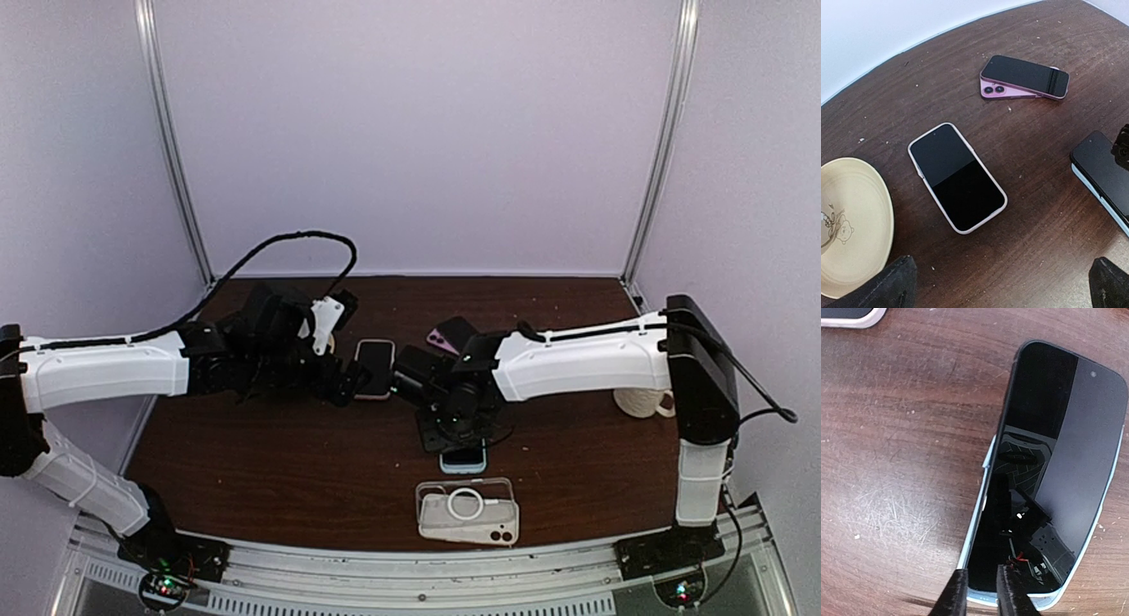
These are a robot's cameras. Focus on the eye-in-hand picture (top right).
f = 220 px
[request] In the real world, how wide is the white-cased phone at column 957, row 176? Answer in inches. Leave out the unit.
[reply] 3.1
[request] Say the depth of the purple phone at column 1024, row 78. Answer in inches. Leave out the unit.
[reply] 13.5
